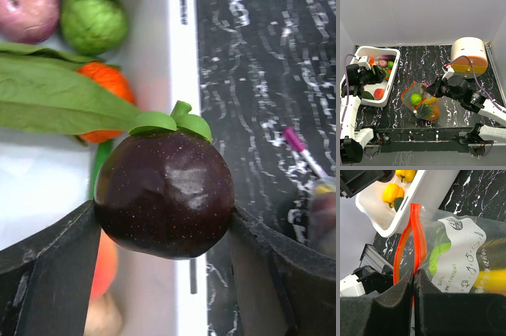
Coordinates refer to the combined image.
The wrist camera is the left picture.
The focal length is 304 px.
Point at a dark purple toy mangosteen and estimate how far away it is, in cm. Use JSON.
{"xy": [164, 192], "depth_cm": 11.2}
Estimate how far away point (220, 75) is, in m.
0.424
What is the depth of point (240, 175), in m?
0.407
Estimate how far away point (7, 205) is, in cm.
30.7
